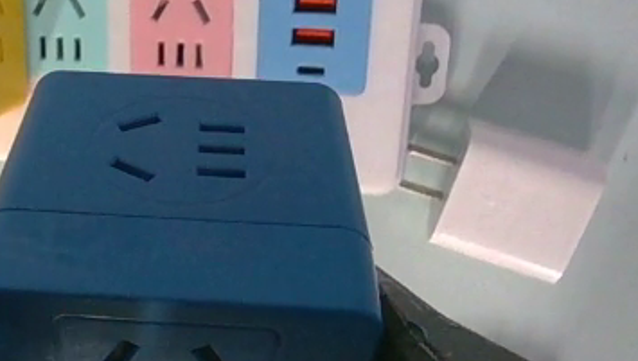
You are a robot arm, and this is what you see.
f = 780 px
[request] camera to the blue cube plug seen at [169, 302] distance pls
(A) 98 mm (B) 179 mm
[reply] A
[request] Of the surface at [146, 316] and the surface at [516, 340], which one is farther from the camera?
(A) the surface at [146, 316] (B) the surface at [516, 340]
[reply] B
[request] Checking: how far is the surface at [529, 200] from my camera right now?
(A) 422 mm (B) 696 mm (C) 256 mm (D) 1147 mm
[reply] C
